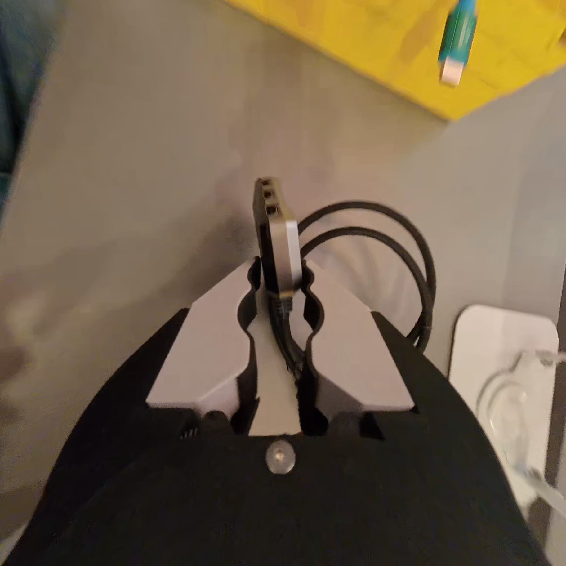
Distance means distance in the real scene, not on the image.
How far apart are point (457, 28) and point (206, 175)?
0.184 meters

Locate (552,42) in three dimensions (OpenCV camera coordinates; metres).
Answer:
(0.191, -0.171, 0.183)

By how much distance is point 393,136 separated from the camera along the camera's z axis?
259mm

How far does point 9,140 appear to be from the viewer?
7.63 inches

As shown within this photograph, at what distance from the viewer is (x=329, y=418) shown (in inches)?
2.97

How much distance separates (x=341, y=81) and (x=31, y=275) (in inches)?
12.05

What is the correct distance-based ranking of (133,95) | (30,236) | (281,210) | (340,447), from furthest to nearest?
(133,95) → (30,236) → (281,210) → (340,447)

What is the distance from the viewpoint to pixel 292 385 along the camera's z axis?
0.738 feet

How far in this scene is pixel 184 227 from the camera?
200 millimetres

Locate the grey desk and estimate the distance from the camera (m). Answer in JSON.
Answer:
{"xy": [142, 180], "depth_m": 0.191}

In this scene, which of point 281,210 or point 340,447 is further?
point 281,210

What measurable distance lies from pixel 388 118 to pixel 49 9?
29.8 cm

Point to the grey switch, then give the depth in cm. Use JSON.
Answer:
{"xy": [279, 242], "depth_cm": 11.5}

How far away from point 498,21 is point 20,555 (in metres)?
0.330

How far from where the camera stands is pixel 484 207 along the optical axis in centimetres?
29.4

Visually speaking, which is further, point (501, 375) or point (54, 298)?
point (501, 375)

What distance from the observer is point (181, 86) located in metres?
0.201

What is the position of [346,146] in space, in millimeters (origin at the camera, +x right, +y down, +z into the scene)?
(61, -131, 243)

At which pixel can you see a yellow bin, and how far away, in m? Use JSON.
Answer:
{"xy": [352, 36], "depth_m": 0.214}

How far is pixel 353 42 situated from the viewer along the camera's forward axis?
0.219 meters
